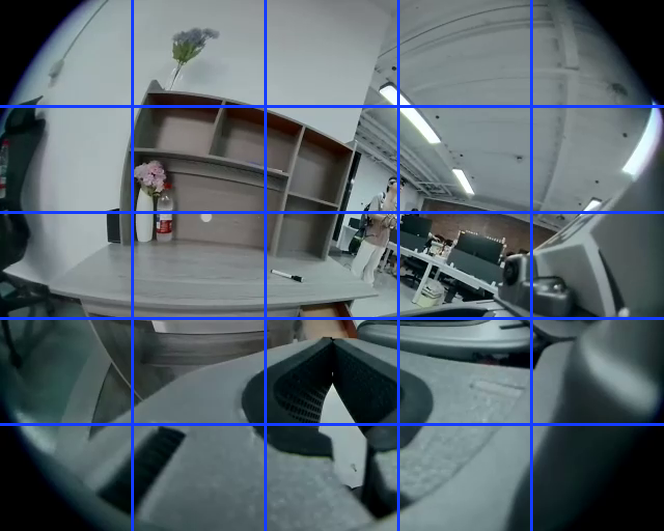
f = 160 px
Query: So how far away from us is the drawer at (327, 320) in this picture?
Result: about 54.2 centimeters
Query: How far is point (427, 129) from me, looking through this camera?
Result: about 152.5 centimeters
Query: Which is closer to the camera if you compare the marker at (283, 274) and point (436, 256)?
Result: the marker at (283, 274)
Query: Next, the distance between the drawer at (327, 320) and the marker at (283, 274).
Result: about 22.6 centimeters
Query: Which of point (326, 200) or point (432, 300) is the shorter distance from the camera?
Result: point (326, 200)
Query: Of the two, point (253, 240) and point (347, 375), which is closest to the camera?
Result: point (347, 375)
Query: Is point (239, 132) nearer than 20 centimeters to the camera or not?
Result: no
